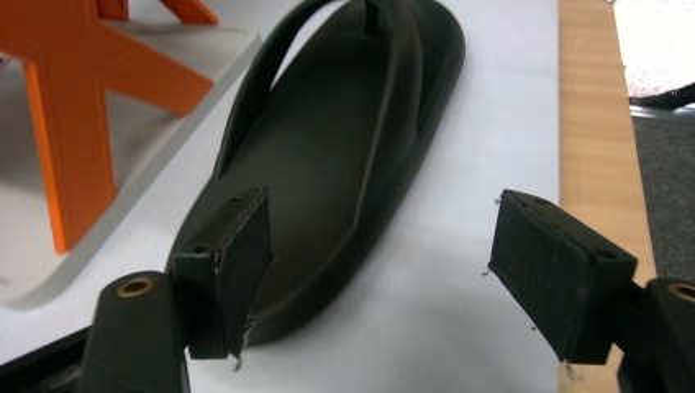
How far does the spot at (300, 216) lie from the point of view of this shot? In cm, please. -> 16.9
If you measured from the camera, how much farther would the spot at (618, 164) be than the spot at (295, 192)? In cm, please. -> 3.1
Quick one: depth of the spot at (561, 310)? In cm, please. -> 7.5
